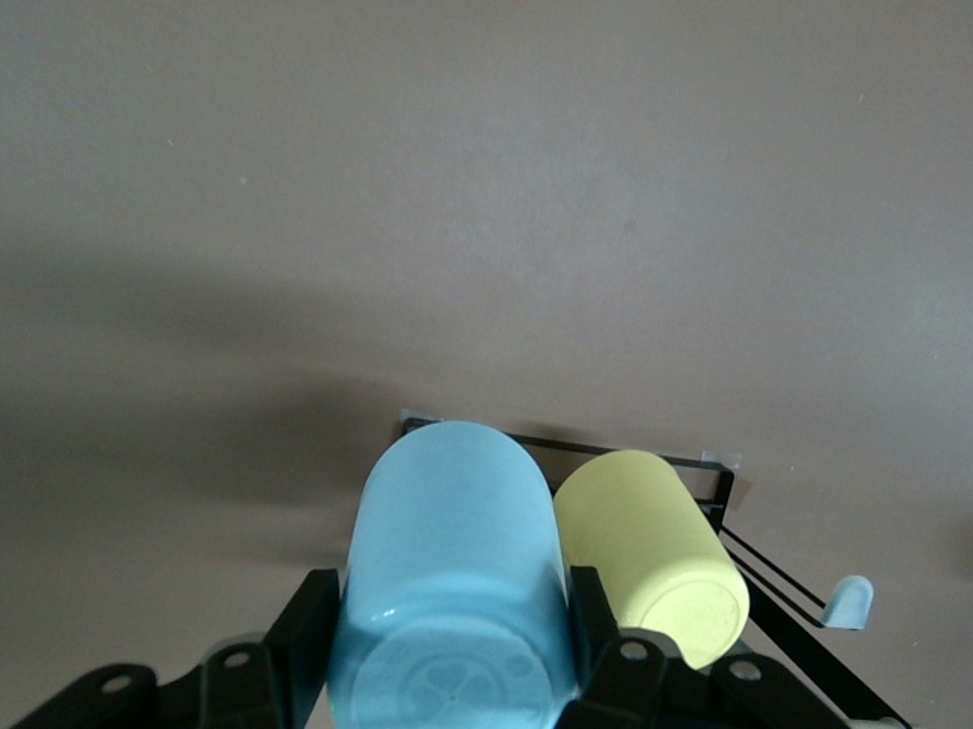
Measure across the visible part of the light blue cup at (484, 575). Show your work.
Physical size ≈ 5.3 cm
Opposite edges: (348, 575), (563, 575)
Size in pixels = 563 - 348 = 215 px
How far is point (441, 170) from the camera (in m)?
0.34
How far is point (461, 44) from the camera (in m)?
0.32
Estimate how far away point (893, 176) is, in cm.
39.2
